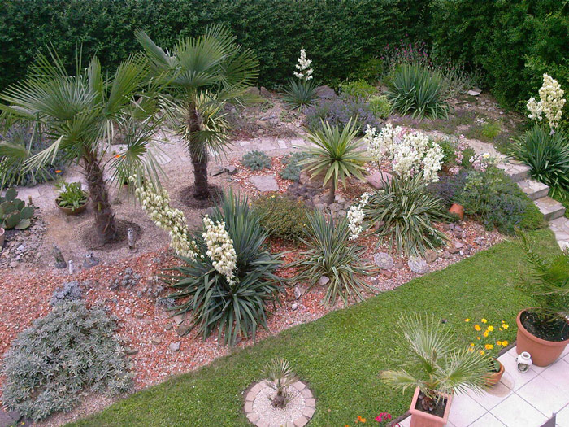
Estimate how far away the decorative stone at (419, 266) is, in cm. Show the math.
Edges: (407, 265), (429, 265)
Real span: about 29.4 cm
Span in pixels = 429 - 407 = 22 px
Focal length: about 480 px
Distance = focal length * real span / span in pixels = 480 * 29.4 / 22 = 641.5 cm
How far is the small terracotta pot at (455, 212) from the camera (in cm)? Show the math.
Edges: (449, 208), (463, 217)
Real span: about 26.2 cm
Span in pixels = sqrt((463 - 449)^2 + (217 - 208)^2) = 17 px
Distance = focal length * real span / span in pixels = 480 * 26.2 / 17 = 739.8 cm
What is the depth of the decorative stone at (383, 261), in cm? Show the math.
Edges: (373, 260), (393, 260)
Real span: about 27.6 cm
Span in pixels = 393 - 373 = 20 px
Distance = focal length * real span / span in pixels = 480 * 27.6 / 20 = 662.4 cm
